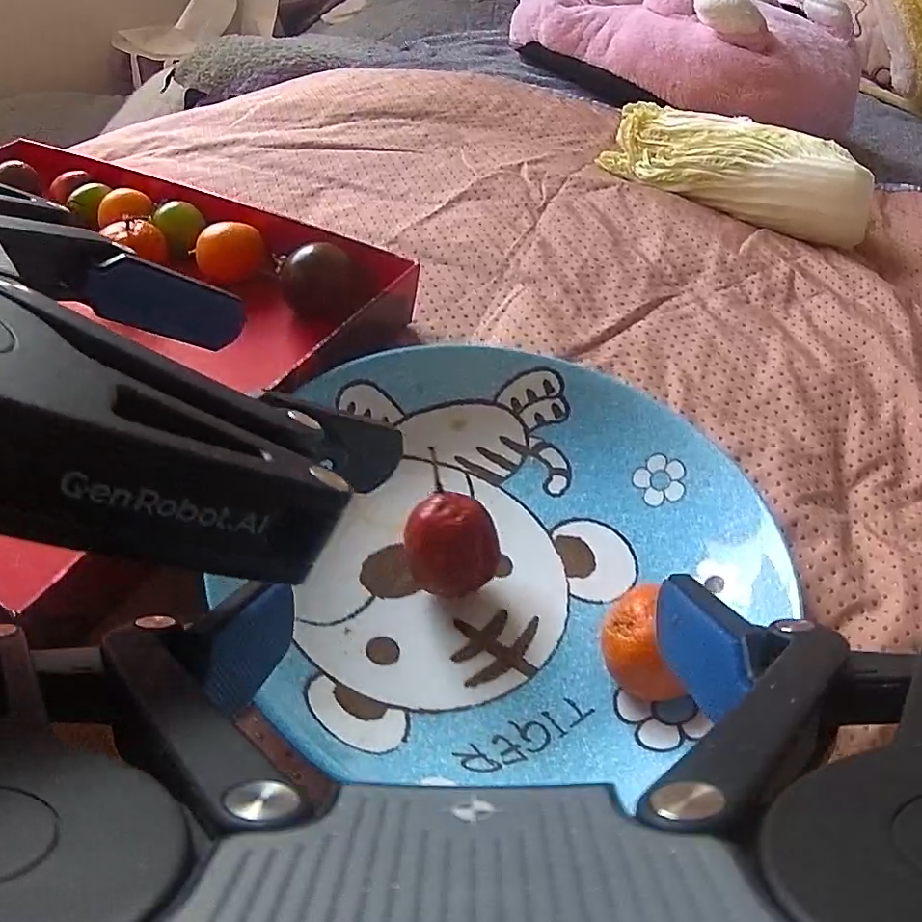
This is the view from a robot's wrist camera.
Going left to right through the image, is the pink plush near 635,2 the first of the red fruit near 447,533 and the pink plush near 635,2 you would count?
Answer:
no
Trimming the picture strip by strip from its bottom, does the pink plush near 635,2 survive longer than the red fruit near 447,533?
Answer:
yes
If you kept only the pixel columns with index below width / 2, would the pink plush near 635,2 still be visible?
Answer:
no
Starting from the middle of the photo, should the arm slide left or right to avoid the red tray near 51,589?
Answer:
right
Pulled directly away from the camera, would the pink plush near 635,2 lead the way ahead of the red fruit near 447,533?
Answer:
yes
